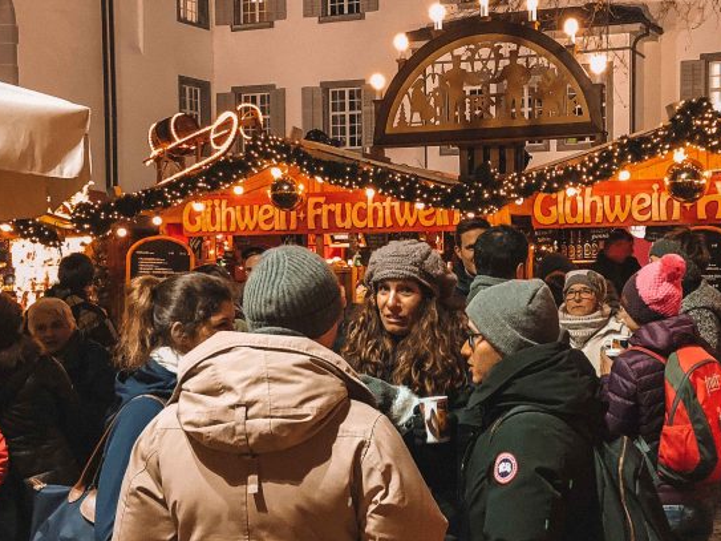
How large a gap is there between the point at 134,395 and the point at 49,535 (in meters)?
0.42

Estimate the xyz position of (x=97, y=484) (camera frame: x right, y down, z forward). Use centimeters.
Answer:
(-68, 56, 277)

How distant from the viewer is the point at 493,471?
8.30 ft

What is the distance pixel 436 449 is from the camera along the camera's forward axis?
10.1 ft

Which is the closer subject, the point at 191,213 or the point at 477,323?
the point at 477,323

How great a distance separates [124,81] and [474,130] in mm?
17742

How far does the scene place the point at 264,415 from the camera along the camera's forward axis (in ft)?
6.91

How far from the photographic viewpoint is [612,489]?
2782mm

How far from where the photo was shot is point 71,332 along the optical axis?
5.34m

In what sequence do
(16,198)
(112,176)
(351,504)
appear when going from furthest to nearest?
(112,176), (16,198), (351,504)

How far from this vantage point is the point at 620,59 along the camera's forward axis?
20.1 metres

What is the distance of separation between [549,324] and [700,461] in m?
1.30

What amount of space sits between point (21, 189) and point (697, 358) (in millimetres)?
2753

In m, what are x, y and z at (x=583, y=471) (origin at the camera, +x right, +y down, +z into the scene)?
(0.58, 0.52, 2.61)

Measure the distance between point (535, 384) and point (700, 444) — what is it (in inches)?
55.8

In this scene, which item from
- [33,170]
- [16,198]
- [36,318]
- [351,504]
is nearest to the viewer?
[351,504]

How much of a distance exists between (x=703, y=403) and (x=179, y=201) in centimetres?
793

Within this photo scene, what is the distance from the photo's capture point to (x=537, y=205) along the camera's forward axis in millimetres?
9892

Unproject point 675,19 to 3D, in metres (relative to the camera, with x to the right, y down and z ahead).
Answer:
(7.03, -5.63, 22.37)

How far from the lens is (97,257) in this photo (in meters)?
11.8

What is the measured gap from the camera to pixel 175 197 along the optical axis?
429 inches

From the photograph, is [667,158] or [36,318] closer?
[36,318]
